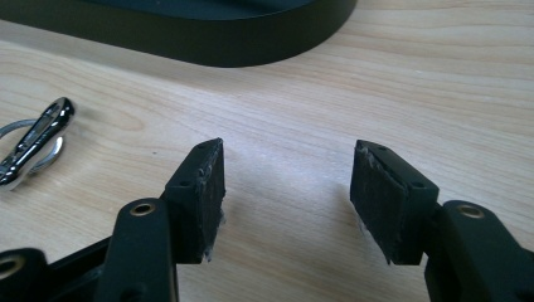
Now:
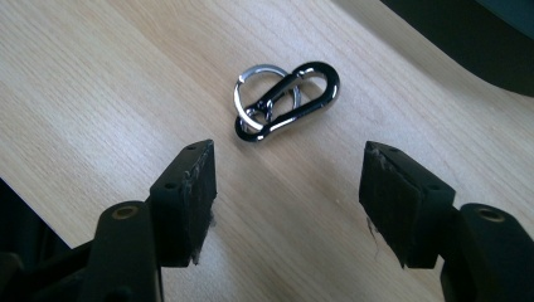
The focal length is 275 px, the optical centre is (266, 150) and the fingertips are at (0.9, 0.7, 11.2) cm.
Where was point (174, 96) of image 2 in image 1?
out of view
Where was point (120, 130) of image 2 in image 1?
out of view
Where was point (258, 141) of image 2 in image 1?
[4, 185]
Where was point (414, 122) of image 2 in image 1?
[171, 116]
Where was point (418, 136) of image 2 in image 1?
[177, 125]
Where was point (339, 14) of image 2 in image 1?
[94, 67]
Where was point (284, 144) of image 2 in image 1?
[48, 178]
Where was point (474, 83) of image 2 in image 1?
[214, 72]
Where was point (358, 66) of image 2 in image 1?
[113, 95]
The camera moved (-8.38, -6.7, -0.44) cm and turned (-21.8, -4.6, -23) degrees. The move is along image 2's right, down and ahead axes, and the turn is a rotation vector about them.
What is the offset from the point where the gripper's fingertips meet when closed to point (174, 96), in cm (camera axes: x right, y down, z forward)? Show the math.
Same point in image 1: out of view, so can't triangulate
Estimated depth: about 12.6 cm
Right of the camera = (x - centre x) * depth / focal length = (174 - 266) * 12.6 / 275 = -4.2 cm
Down from the camera = (y - centre y) * depth / focal length = (96 - 150) * 12.6 / 275 = -2.5 cm
Offset = (right, down, depth) - fingertips = (-4.2, -2.5, 12.6) - (0.9, 0.7, 11.2) = (-5.1, -3.2, 1.4) cm
Would the fingertips close on that exact spot? no
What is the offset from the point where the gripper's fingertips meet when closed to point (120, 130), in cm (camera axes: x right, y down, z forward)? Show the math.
Same point in image 1: out of view, so can't triangulate
Estimated depth: about 12.5 cm
Right of the camera = (x - centre x) * depth / focal length = (120 - 266) * 12.5 / 275 = -6.6 cm
Down from the camera = (y - centre y) * depth / focal length = (130 - 150) * 12.5 / 275 = -0.9 cm
Offset = (right, down, depth) - fingertips = (-6.6, -0.9, 12.5) - (0.9, 0.7, 11.2) = (-7.5, -1.6, 1.3) cm
Would the fingertips close on that exact spot? no
